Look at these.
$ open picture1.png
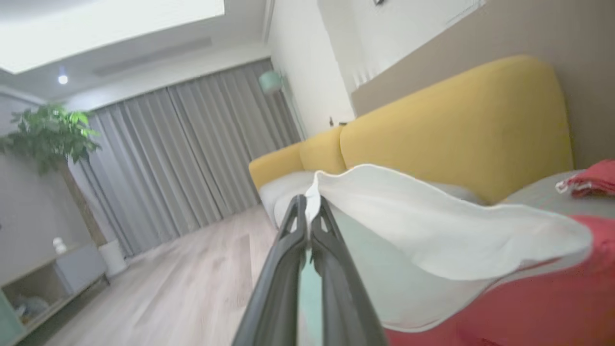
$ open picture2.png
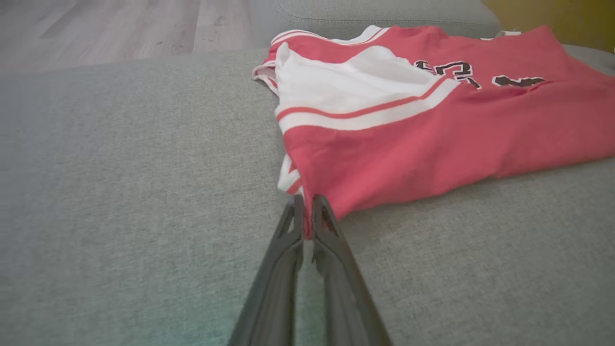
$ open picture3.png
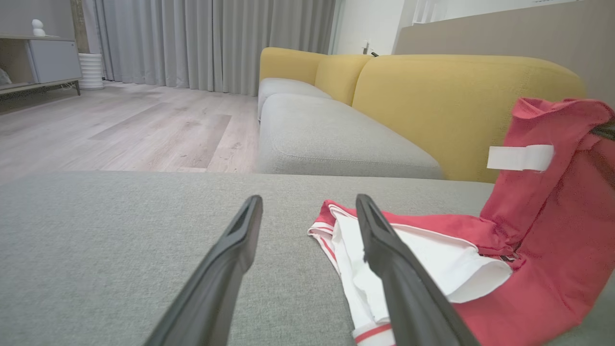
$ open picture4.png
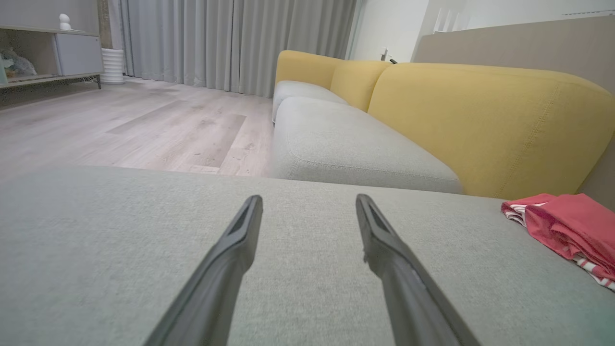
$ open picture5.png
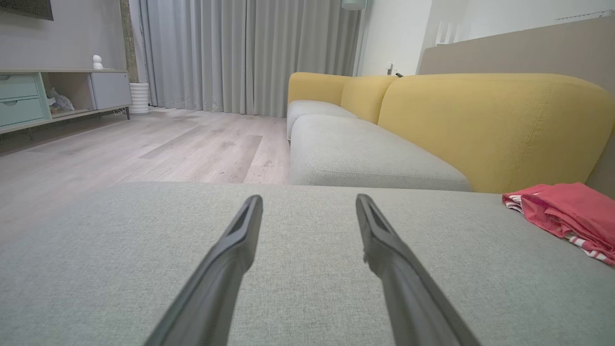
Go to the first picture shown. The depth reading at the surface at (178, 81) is 3.24 m.
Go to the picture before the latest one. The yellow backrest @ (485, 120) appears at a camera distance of 0.70 m.
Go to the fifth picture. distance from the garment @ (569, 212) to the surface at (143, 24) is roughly 4.31 m
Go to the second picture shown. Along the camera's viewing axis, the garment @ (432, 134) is 0.14 m out.
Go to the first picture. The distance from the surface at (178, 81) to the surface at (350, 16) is 2.56 m.
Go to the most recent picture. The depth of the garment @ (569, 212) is 0.35 m.
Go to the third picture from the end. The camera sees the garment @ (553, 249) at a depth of 0.23 m.
